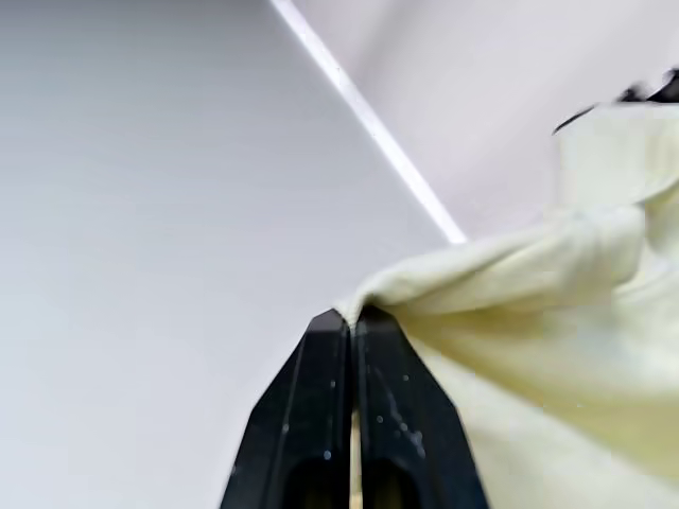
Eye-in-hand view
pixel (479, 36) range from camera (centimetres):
84.9
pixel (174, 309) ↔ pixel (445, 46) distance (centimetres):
97.0
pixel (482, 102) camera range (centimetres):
91.3
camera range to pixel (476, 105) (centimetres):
92.4
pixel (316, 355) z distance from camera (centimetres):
7.0
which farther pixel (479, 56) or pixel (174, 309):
pixel (479, 56)
